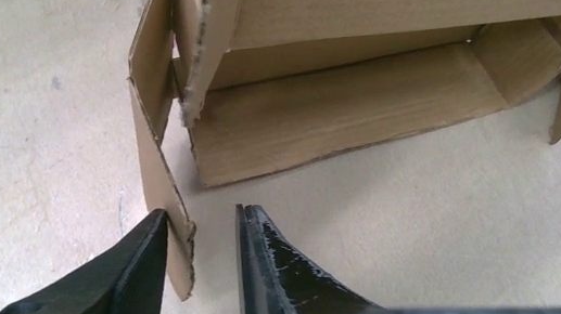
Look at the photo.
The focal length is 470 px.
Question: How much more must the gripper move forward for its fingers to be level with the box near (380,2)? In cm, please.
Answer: approximately 3.4cm

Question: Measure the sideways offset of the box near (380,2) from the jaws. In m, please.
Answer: 0.049m to the right

